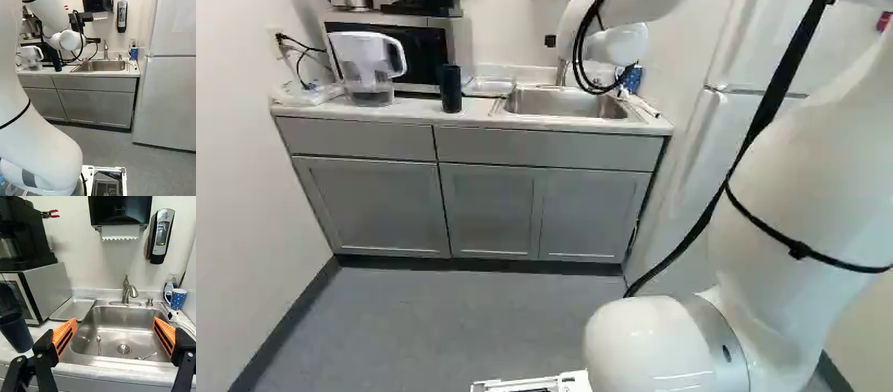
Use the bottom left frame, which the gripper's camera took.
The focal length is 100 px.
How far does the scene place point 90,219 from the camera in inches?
20.28

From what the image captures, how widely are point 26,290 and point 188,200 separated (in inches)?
39.57

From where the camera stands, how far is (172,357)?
0.103 m

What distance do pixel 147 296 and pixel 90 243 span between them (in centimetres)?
62.3

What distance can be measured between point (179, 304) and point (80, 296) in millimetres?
791

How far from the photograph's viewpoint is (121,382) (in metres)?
0.336

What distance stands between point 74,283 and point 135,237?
0.628m

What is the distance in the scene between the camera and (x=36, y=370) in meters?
0.099

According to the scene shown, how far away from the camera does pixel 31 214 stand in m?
0.564

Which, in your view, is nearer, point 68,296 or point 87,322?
point 87,322

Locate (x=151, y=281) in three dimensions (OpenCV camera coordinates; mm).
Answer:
(439, -100, 755)

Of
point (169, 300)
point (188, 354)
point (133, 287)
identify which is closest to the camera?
point (188, 354)

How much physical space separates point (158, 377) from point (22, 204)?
0.937 meters

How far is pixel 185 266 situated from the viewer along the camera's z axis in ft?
2.074

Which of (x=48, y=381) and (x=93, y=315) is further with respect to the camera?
(x=93, y=315)

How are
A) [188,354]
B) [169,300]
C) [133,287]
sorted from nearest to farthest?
[188,354], [133,287], [169,300]

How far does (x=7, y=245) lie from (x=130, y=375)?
34.69 inches

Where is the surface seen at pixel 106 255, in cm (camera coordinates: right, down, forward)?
(6.7, -29.3, 76.8)

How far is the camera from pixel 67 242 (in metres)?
0.802

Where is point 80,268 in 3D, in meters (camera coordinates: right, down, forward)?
(-0.140, -0.211, 0.863)

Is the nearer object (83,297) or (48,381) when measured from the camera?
(48,381)

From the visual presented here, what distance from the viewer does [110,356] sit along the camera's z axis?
60.1cm

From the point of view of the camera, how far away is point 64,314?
28.15 inches
